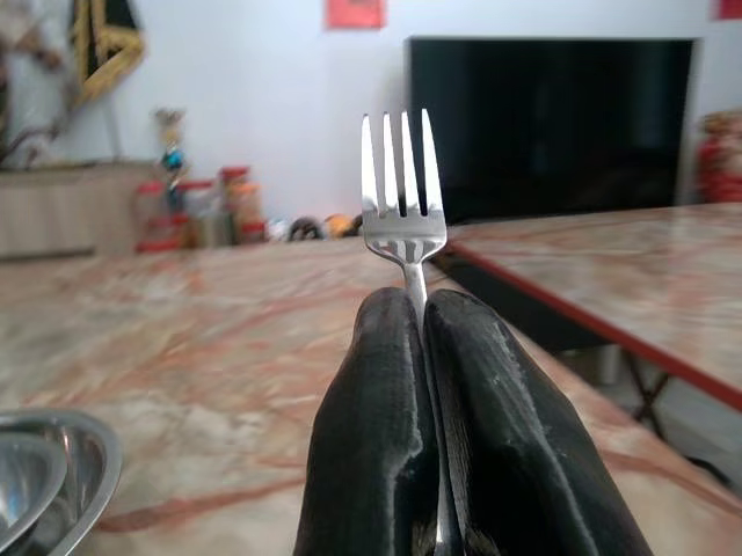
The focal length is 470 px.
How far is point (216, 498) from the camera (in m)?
0.266
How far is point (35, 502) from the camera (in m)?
0.205
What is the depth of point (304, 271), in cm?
74.2
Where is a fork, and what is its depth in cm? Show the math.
Location: (410, 238)
Endpoints: (363, 224), (444, 218)
Span in the image = √((444 - 363)² + (224 - 218)²) = 81 px
Physical span ≈ 2.3 cm
Distance = focal length · physical span / span in the image = 470 · 2.3 / 81 = 13.3 cm
